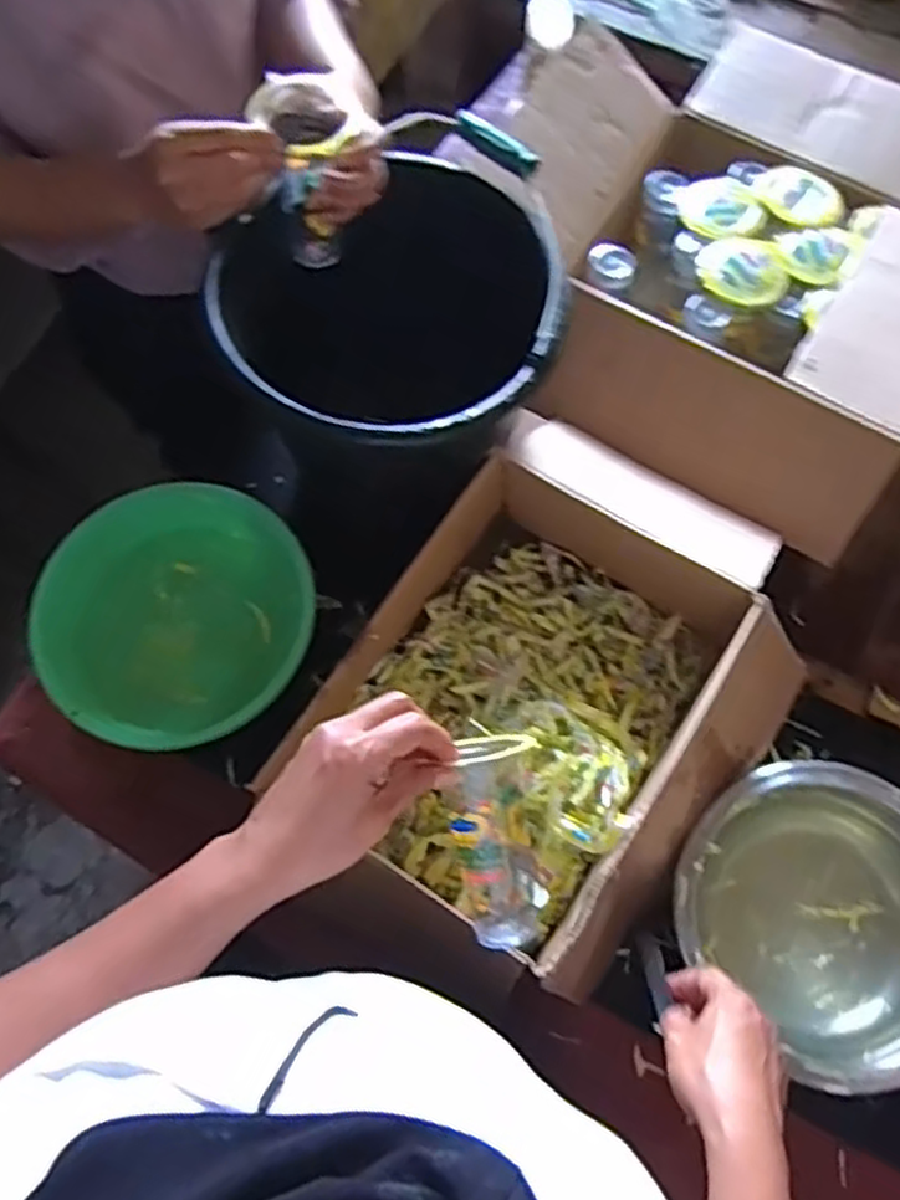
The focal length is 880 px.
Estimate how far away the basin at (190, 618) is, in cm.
77.6
